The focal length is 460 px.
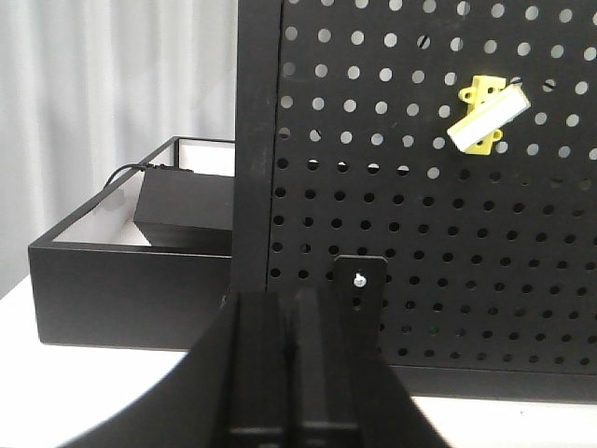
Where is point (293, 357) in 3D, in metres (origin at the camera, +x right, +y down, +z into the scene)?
(0.001, 0.029, 0.086)

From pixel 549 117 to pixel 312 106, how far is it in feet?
0.380

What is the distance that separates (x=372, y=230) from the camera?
9.70 inches

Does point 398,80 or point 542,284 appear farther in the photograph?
point 542,284

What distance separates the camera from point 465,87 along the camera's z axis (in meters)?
0.222

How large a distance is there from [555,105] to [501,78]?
33mm

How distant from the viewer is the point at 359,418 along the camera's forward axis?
0.066 m

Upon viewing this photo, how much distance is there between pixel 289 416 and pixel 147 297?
0.242 m

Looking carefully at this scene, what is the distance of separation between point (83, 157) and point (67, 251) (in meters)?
0.728

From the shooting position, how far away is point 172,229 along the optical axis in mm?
294

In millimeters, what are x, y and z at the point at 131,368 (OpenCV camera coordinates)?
(-98, 104, 292)

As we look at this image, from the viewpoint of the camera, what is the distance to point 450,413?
10.84 inches

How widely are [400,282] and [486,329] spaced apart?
5.9 cm

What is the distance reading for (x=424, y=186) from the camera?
0.783 ft

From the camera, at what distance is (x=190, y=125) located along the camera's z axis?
0.909 metres

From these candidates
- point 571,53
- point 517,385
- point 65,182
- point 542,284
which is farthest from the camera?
point 65,182

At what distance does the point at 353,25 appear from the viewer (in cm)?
21.4

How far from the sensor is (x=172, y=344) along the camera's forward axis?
30.5 centimetres

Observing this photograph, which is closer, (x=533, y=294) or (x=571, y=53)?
(x=571, y=53)

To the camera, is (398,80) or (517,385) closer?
(398,80)

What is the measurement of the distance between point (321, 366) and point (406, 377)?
221 millimetres

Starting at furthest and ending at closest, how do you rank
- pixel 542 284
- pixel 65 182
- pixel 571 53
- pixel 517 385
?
pixel 65 182
pixel 517 385
pixel 542 284
pixel 571 53

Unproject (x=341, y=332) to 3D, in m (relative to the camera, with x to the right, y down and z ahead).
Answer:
(0.011, 0.025, 0.090)
